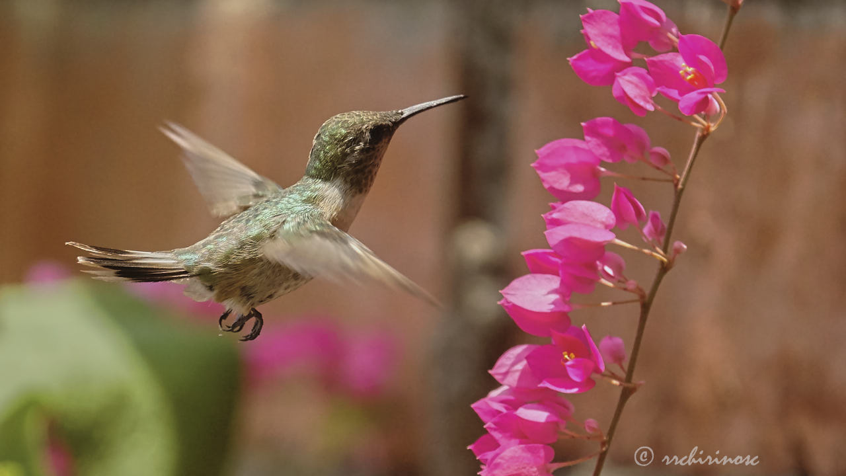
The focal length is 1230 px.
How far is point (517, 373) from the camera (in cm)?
20.7
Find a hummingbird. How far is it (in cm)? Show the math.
Position in the image: (272, 220)
Opposite edges: (96, 277), (462, 98)
Size in pixels = sqrt((462 - 96)^2 + (277 - 98)^2) = 407 px
True size: about 8.3 cm
Depth = focal length * true size / size in pixels = 1230 * 8.3 / 407 = 25.1 cm
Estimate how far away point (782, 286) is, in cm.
37.2
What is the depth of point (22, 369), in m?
0.372
